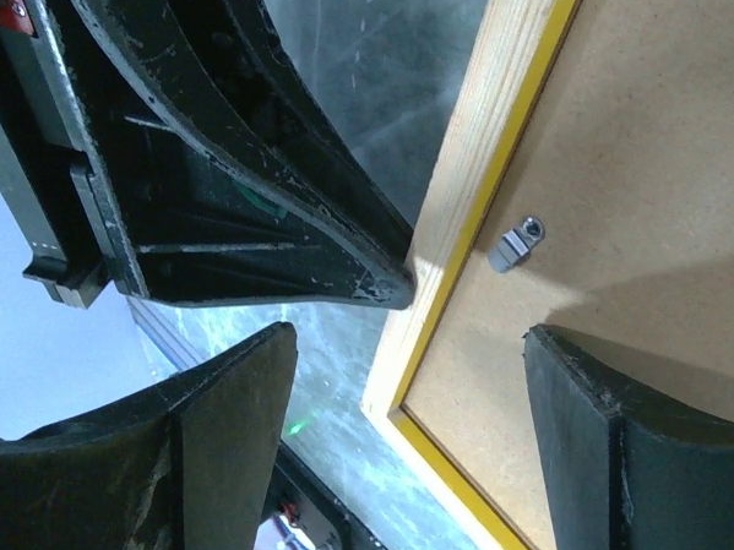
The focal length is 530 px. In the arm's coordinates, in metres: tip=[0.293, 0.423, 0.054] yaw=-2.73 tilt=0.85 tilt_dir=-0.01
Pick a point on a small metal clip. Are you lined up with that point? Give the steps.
Small metal clip: at (523, 235)
Where the gripper would land if lowered vertically: (477, 295)
Offset right in the image ≈ 0.015 m
Offset up in the image ≈ 0.027 m
Image right, in the arm's axes = (cos(yaw), sin(yaw)) = (cos(-2.73), sin(-2.73)) = (-0.916, -0.400)
Image up, in the arm's axes = (-sin(yaw), cos(yaw)) = (0.400, -0.916)
Move = offset right × image right + offset up × image up = 0.015 × (-0.916, -0.400) + 0.027 × (0.400, -0.916) = (-0.003, -0.031) m
Goal = tip + move = (0.293, 0.423) + (-0.003, -0.031) = (0.290, 0.392) m
Distance to move = √((-0.003)² + (-0.031)²) = 0.031 m
Lined up (within 0.02 m)? 0.031 ≥ 0.02, so no
